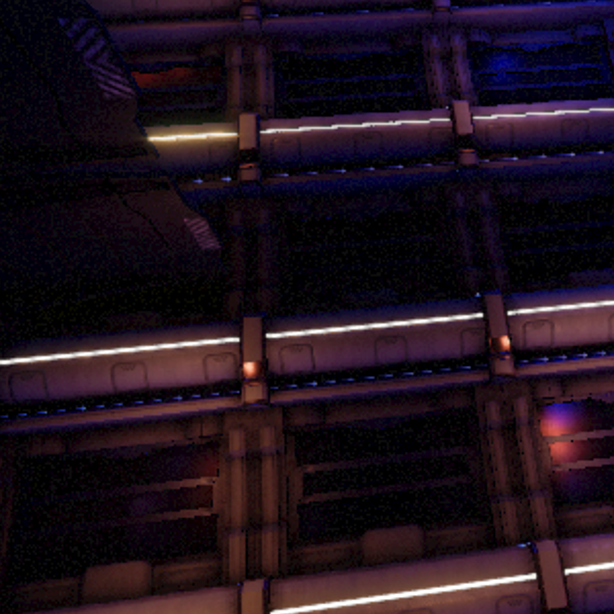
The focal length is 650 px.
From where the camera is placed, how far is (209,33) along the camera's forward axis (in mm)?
16392

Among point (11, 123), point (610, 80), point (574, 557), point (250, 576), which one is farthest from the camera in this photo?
point (610, 80)

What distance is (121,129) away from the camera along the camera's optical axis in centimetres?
834

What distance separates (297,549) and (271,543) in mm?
596

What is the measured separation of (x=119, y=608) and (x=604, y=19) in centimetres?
1698

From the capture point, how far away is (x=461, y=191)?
48.0ft

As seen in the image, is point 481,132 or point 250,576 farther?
point 481,132

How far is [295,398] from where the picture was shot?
1323cm

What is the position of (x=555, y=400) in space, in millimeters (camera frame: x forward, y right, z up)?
(13445, 5259, -1931)

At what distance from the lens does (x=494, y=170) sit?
14309 mm

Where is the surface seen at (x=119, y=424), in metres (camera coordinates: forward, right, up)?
(14.05, -3.49, -2.16)

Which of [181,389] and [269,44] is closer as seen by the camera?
[181,389]

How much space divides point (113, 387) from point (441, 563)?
6.85m

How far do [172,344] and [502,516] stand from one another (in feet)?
23.2

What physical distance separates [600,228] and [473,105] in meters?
4.32

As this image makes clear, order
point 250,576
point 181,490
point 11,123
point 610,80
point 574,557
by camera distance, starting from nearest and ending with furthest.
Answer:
point 11,123, point 574,557, point 250,576, point 181,490, point 610,80

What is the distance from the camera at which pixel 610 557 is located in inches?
452

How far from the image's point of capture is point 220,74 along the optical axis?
16.8m

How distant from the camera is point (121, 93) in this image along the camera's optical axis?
7.59 m

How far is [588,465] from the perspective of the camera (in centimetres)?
1306

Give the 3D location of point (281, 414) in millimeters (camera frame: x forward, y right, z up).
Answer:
(13619, -388, -2027)

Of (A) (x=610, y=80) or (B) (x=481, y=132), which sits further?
(A) (x=610, y=80)

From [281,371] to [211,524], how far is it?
314 centimetres
